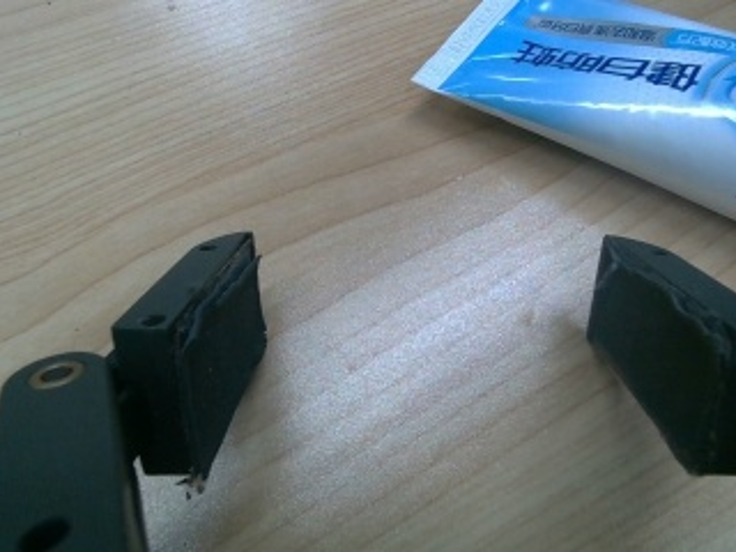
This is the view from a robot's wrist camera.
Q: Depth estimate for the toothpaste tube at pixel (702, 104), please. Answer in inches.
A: 4.0
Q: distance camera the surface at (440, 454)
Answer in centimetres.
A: 9.6
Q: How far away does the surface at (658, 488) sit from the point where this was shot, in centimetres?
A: 9.2
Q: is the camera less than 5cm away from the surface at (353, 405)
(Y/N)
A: N
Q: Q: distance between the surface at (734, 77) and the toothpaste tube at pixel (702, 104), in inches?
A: 0.4
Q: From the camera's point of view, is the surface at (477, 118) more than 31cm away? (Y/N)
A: N
